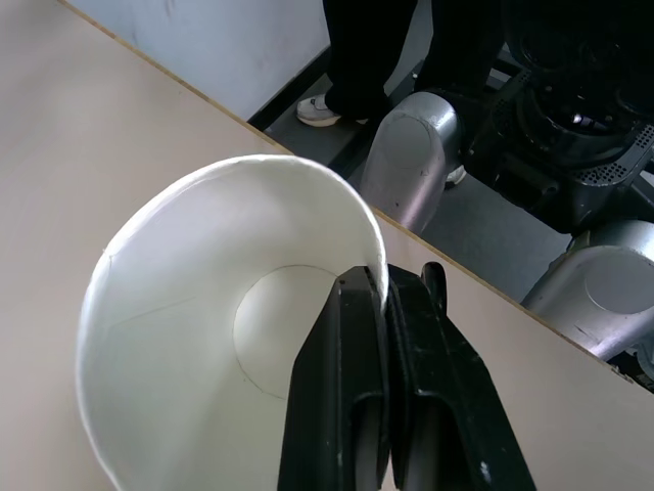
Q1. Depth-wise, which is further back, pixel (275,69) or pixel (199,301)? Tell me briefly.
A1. Pixel (275,69) sits farther back.

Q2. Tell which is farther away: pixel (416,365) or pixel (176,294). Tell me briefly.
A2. Pixel (176,294), by depth.

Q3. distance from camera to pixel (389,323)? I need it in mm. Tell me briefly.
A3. 71 mm or so.

